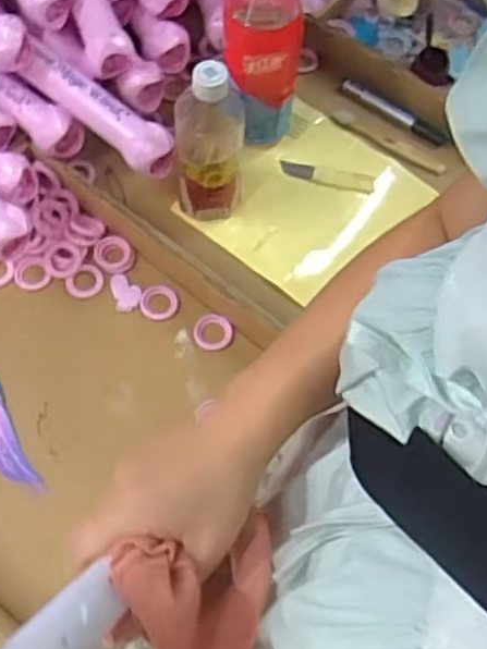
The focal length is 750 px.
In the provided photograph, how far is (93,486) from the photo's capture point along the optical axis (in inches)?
26.28

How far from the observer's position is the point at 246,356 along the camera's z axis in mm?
729

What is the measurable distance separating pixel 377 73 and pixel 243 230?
25.8cm

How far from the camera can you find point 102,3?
0.73 meters

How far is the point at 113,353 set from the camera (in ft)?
2.38

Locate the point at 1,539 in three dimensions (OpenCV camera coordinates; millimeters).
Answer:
(-209, 187, 634)

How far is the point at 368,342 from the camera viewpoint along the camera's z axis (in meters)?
0.26

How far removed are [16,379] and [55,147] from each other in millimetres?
234

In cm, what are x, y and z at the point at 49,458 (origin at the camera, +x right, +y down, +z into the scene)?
(-17.9, 12.4, 67.8)

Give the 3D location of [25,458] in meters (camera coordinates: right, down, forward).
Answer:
(-0.201, 0.124, 0.675)

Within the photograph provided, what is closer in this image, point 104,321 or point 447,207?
point 447,207

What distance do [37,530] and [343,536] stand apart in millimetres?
398

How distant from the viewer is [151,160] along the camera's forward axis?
695mm

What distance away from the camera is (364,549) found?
0.31 metres

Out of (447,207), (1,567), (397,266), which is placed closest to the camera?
(397,266)

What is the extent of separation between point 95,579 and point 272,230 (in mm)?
508

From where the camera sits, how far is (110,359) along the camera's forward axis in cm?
72.2

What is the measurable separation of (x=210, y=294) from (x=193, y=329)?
0.04 meters

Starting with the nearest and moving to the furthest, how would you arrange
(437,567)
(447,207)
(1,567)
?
(437,567) → (447,207) → (1,567)

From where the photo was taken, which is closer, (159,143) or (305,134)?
(159,143)

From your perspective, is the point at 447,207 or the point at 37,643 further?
the point at 447,207

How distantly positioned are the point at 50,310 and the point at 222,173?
218 millimetres

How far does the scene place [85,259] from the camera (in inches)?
29.70
